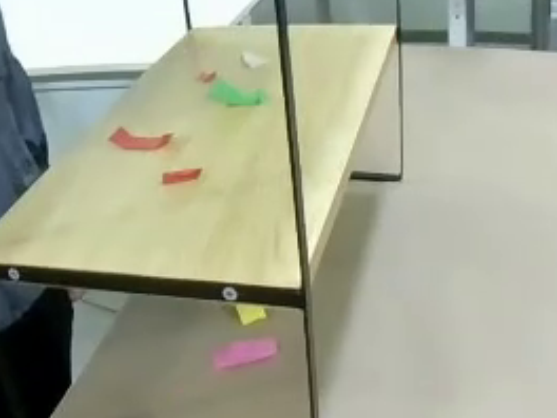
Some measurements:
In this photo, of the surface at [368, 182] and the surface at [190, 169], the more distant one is the surface at [368, 182].
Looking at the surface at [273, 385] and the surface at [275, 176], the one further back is the surface at [273, 385].
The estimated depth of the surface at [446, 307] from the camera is 59 centimetres.
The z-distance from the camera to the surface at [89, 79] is 121 centimetres.
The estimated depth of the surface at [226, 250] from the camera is 39 centimetres.
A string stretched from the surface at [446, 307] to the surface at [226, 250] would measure 26 centimetres.
